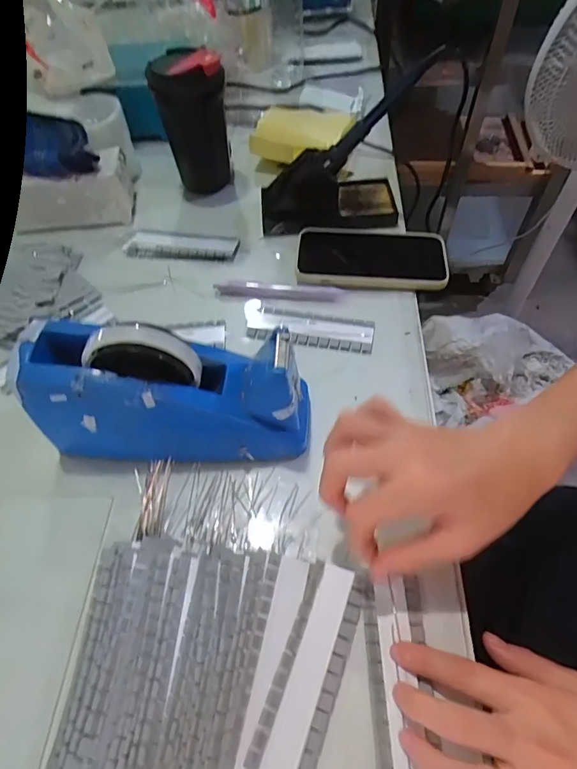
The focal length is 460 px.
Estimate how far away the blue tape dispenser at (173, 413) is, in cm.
35.3
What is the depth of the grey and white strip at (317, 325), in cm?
45.4
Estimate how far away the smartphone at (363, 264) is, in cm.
49.4
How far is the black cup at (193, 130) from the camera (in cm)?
52.3
